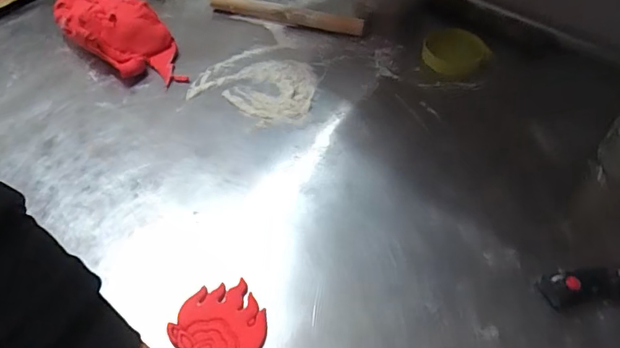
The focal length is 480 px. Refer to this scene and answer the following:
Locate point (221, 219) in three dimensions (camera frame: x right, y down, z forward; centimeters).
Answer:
(-9.3, 4.9, 51.0)

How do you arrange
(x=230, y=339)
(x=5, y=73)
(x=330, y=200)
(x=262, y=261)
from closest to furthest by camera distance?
(x=230, y=339) → (x=262, y=261) → (x=330, y=200) → (x=5, y=73)

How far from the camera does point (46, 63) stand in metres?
0.678

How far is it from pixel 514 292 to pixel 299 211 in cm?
22.3

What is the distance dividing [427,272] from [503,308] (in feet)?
0.242

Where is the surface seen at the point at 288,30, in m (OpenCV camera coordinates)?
(-0.033, -0.217, 0.728)

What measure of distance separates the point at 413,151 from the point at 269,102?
0.194m

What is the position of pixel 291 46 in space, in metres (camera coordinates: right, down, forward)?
(-0.027, -0.186, 0.700)

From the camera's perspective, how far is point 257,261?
473 millimetres

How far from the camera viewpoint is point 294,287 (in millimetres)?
457

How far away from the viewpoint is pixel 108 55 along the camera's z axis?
64.2cm

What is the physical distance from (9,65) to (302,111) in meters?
0.429

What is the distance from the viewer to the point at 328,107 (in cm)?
62.1

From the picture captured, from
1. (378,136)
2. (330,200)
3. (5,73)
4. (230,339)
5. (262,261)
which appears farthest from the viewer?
(5,73)

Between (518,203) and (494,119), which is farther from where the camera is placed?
(494,119)

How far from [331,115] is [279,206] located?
15.6 cm

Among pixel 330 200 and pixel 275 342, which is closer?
pixel 275 342

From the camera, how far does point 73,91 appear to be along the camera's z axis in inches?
24.74

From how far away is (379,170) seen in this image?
21.67 inches

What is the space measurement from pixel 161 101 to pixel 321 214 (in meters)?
0.276

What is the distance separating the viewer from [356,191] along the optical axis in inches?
20.90

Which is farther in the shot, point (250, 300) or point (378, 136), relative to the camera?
point (378, 136)

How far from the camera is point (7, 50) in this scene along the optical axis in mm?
700
